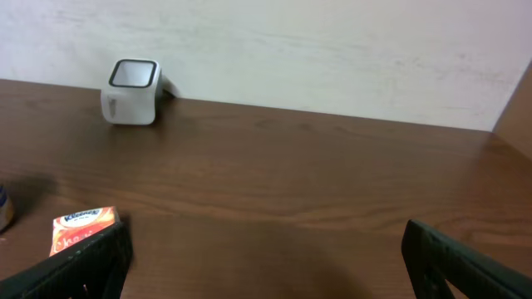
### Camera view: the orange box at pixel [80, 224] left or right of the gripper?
Left

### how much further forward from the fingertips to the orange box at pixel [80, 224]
About 0.124 m

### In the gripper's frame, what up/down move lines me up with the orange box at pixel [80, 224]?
0.097 m down

